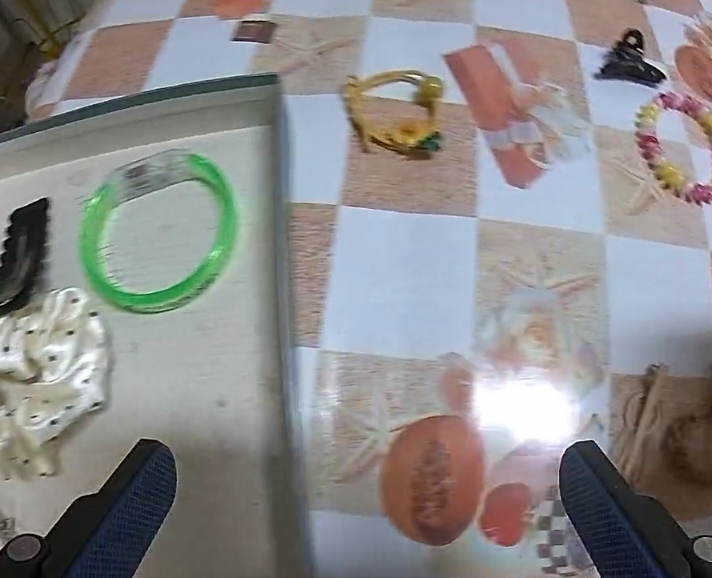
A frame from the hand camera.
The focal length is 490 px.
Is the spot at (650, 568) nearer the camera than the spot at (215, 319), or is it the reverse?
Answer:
The spot at (650, 568).
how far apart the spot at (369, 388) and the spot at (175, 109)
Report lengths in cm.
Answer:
About 16.2cm.
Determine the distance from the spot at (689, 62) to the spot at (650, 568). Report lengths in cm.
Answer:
About 32.5cm.
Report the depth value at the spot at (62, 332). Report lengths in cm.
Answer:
About 18.7cm.
